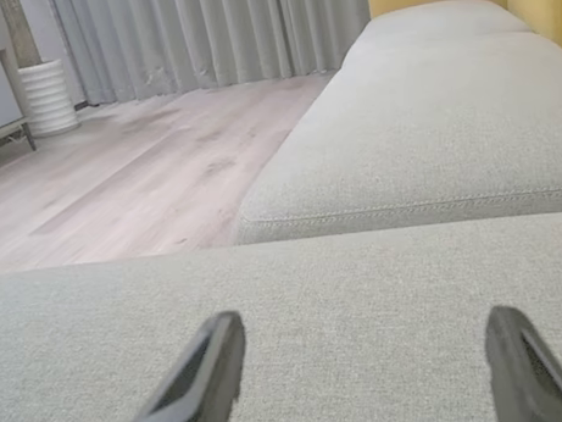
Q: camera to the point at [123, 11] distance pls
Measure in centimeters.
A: 407.1
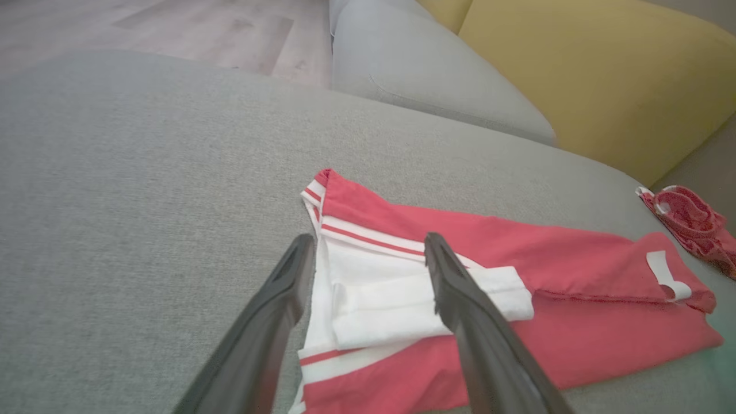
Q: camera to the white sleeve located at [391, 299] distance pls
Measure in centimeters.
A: 18.0
